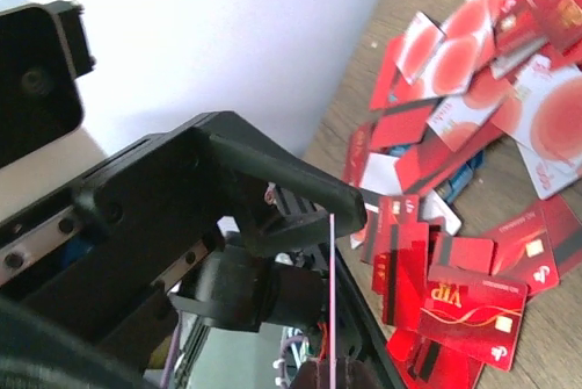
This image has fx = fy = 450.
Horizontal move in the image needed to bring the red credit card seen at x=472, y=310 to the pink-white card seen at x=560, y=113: right.
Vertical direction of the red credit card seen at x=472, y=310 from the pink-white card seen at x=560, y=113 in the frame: down
